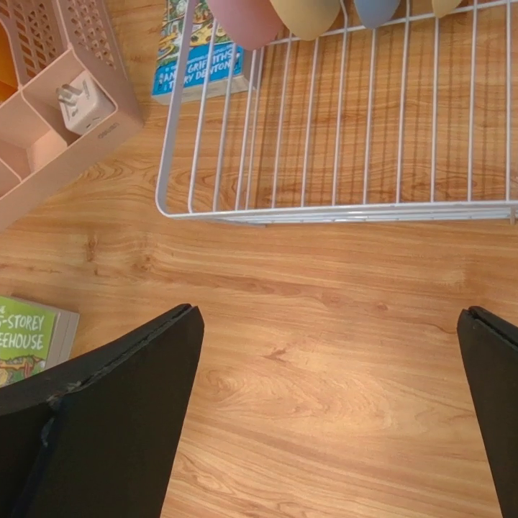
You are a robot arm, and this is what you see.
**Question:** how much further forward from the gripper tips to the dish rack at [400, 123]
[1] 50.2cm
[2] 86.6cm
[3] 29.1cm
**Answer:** [3] 29.1cm

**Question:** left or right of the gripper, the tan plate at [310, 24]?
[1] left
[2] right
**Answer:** [1] left

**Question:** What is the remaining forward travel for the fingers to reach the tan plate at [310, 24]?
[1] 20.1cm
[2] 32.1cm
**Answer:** [2] 32.1cm

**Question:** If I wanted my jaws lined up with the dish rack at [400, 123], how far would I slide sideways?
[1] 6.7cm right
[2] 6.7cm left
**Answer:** [1] 6.7cm right

